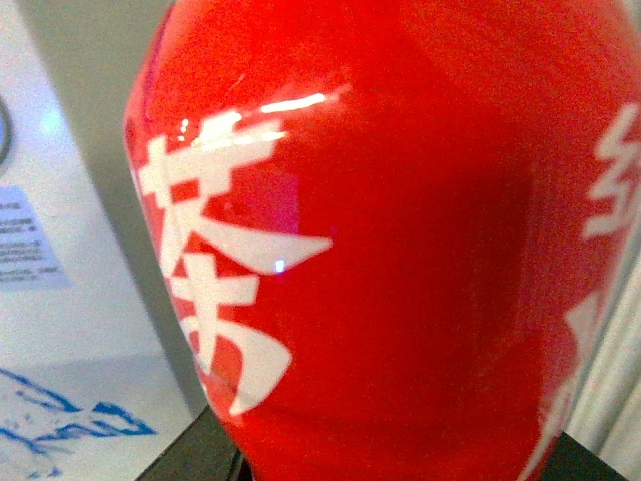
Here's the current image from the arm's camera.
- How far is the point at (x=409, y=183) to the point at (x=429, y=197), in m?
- roughly 0.005 m
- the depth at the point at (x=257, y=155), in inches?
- roughly 3.5 in
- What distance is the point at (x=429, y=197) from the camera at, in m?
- roughly 0.083 m
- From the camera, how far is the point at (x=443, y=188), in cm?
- roughly 8.3 cm
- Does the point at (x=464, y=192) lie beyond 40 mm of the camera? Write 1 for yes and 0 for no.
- 1
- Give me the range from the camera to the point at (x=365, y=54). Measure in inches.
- roughly 3.4 in
